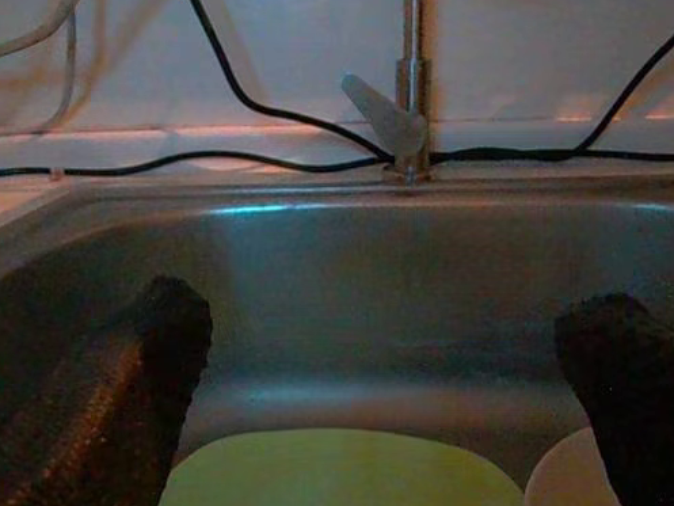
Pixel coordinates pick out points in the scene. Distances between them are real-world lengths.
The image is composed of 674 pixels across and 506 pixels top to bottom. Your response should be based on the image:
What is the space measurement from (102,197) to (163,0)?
0.507 ft

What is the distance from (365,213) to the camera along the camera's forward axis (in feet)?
1.268

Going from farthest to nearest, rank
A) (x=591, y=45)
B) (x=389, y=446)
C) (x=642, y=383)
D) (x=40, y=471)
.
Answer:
(x=591, y=45) → (x=389, y=446) → (x=642, y=383) → (x=40, y=471)

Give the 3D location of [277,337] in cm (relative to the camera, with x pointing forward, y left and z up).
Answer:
(40.8, 4.5, -6.4)

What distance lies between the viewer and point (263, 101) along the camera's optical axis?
43.8 centimetres

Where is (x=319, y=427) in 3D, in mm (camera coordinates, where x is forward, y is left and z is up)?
(394, 13, -129)

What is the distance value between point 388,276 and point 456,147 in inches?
5.42

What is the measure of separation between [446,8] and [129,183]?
283 millimetres

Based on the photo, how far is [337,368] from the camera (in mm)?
416

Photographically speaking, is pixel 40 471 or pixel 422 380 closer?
pixel 40 471

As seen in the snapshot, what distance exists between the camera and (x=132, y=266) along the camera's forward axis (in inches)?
14.29

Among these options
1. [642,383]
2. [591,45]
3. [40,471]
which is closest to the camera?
[40,471]

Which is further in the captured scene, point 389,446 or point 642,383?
point 389,446

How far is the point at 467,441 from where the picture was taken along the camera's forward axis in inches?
14.93

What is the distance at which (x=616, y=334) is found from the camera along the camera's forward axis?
0.270 feet

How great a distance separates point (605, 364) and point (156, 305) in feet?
0.237

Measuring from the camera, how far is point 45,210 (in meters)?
0.377

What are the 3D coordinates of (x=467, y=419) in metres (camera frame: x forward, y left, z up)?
(0.393, -0.096, -0.123)

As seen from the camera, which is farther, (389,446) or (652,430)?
(389,446)

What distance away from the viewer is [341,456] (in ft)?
1.181

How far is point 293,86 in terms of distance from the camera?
1.421 ft

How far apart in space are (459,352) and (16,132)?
0.406 meters
